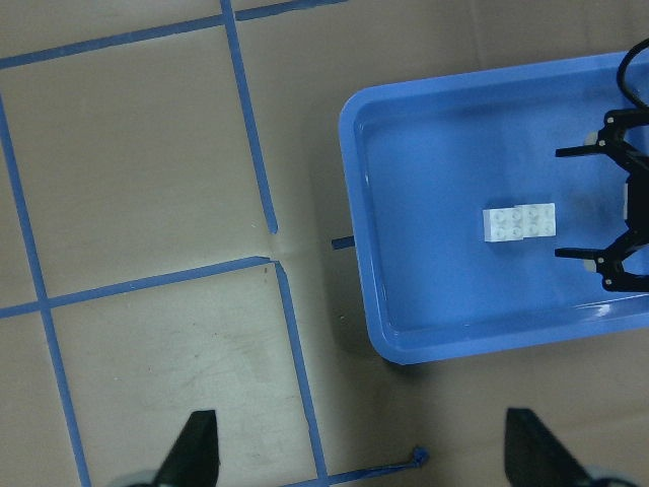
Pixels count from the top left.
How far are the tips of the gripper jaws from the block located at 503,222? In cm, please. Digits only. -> 34.8
